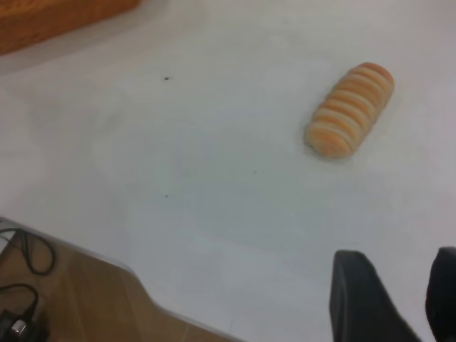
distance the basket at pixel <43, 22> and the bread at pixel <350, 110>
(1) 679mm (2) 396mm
2
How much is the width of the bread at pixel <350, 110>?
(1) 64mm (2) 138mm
1
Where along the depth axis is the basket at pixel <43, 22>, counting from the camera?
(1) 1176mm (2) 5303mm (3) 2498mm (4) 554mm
4
